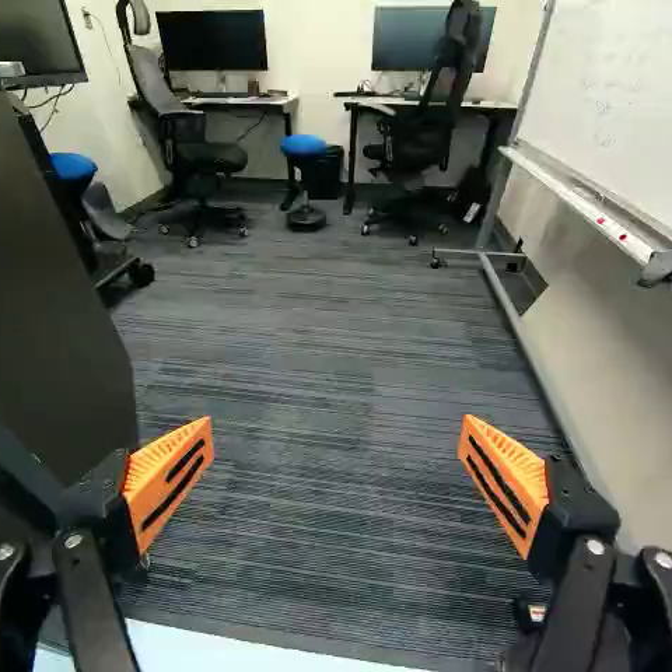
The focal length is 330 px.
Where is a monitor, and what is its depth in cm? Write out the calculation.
Pixel: (200, 41)
Edges: (161, 40), (265, 40)
Size in pixels = 265 - 161 = 104 px
Actual size ≈ 76.1 cm
Depth = focal length × actual size / size in pixels = 330 × 76.1 / 104 = 241.5 cm
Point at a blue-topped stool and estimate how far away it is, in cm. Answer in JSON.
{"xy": [301, 147], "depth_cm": 214.9}
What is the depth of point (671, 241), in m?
0.717
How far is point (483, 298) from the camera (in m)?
1.828
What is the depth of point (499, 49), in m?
2.426
